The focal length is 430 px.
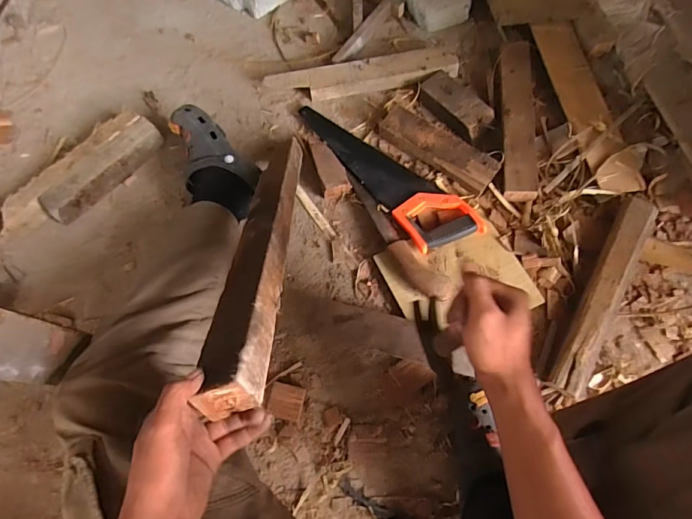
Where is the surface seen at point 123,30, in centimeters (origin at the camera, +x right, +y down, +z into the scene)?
(-52.5, -53.9, 102.3)

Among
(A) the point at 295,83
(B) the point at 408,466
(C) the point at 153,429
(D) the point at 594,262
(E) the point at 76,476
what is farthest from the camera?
(A) the point at 295,83

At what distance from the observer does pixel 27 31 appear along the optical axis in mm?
1021

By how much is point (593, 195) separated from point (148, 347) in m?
0.77

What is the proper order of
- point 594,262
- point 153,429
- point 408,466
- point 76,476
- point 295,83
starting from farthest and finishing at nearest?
point 295,83 → point 594,262 → point 408,466 → point 76,476 → point 153,429

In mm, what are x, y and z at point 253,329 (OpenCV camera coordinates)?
(-87, 66, 409)

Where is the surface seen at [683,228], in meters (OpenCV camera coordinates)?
(0.615, -0.056, 0.792)

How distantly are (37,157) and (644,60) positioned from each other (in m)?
1.26

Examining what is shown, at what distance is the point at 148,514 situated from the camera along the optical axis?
0.31m

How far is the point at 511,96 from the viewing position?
2.833 ft

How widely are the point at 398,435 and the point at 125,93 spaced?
35.05 inches

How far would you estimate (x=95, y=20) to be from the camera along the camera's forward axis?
1037 mm

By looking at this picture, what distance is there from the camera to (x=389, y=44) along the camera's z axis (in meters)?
0.97

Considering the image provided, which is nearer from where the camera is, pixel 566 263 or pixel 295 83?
pixel 566 263

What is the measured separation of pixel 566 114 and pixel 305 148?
20.92 inches

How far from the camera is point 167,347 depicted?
0.49 meters

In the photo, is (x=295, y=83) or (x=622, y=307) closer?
(x=622, y=307)

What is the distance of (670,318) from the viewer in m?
0.74

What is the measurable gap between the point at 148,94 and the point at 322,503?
874mm

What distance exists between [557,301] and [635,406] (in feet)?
1.17

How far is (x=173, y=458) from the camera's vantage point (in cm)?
32.6

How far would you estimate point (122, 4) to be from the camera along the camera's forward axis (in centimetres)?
104.5

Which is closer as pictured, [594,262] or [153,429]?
[153,429]
